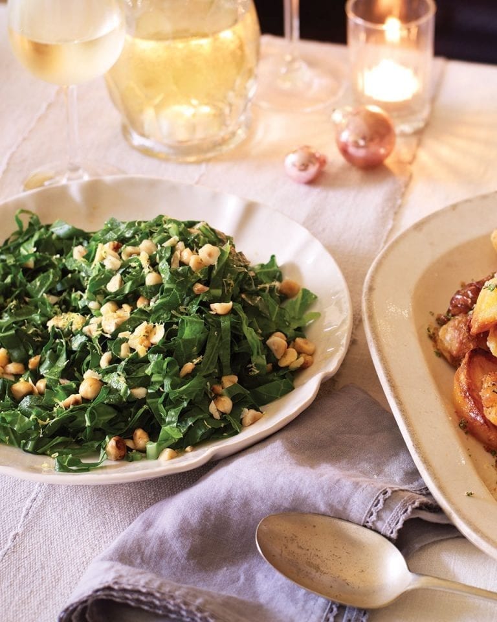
The depth at point (112, 190) is 780 millimeters.
The camera sees point (252, 243) at a depth of 759 millimeters.
The estimated depth of the pink glass bauble at (365, 136) from the camera is 831 millimeters.
In the real scene, the wine glass stem at (72, 132) and the lit candle at (390, 72) are separated by 229 millimeters, point to point.
The depth of the lit candle at (390, 72) is 883 millimeters.
The wine glass base at (66, 175) has a depth from the camera of 850 millimeters.
The distance of point (369, 93) from the pink glass bauble at (365, 136) is about 70 millimeters.
